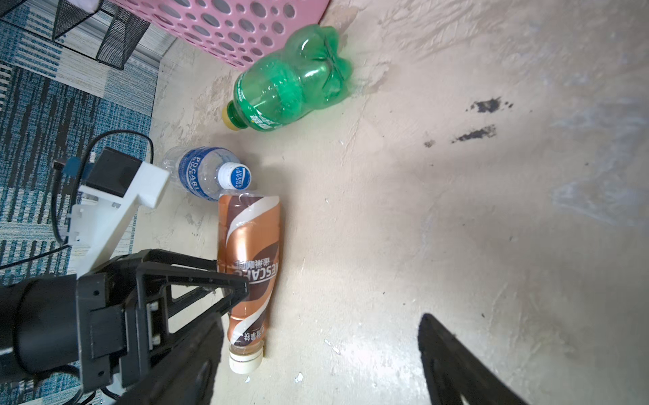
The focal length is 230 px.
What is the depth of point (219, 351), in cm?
9.4
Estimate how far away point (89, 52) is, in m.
0.575
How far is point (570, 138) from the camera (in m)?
0.120
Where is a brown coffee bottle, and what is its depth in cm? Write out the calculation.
Location: (251, 267)
Edge pixels: (246, 371), (251, 193)
Span in the image = √((251 - 246)² + (371 - 193)²) = 178 px
True span ≈ 16.3 cm
Distance from the camera = focal length × true span / span in the image = 230 × 16.3 / 178 = 21.1 cm
